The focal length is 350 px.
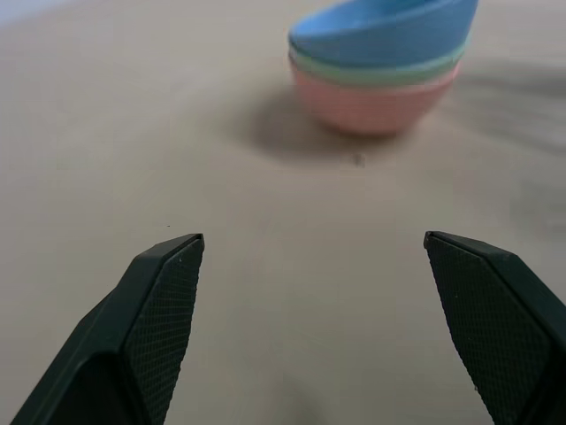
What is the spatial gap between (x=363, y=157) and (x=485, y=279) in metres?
0.207

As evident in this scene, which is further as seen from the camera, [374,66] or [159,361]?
[374,66]

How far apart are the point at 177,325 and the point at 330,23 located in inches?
11.48

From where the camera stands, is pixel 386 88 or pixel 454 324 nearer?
pixel 454 324

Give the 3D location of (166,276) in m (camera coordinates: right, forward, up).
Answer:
(-0.024, 0.073, -0.013)

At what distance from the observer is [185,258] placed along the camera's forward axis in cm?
8.7

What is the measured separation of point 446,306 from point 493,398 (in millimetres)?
24

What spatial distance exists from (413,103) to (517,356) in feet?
0.718

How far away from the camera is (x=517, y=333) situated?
0.209 feet

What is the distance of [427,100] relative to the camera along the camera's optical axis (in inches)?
9.94

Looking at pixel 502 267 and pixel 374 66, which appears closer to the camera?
pixel 502 267

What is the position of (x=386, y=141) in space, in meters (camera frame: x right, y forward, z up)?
(0.084, 0.283, 0.059)

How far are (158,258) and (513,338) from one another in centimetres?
7.2

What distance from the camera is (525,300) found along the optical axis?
0.063m

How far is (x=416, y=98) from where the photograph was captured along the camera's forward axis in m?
0.246

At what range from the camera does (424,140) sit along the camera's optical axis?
0.925 ft

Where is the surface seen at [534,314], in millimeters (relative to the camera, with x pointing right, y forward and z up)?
(44, 61, -18)

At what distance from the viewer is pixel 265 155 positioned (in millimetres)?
279

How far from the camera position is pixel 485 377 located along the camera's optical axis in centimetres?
7.2

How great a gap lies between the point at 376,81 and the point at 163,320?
0.215 m

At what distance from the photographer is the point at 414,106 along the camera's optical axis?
25.3cm
